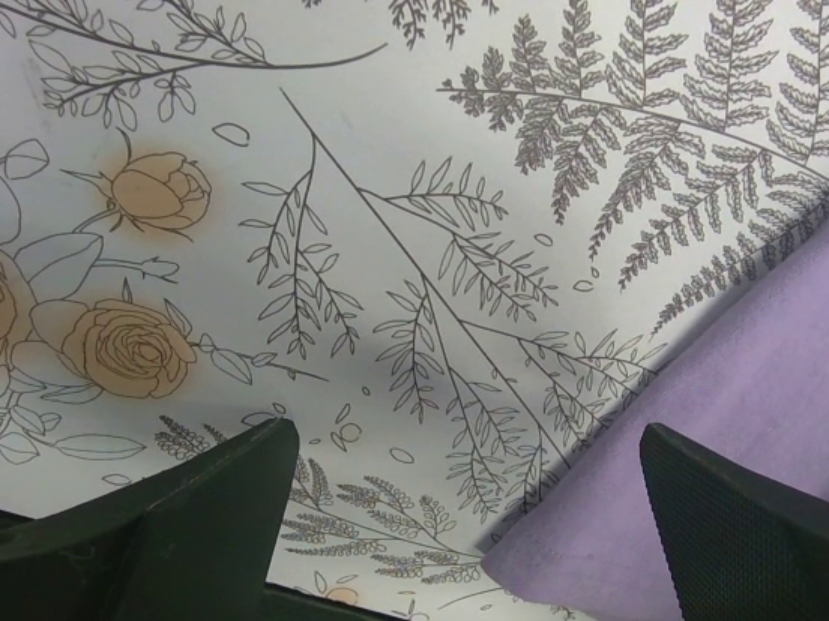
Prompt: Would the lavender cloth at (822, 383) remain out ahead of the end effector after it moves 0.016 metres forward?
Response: yes

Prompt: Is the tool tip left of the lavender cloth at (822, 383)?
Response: yes

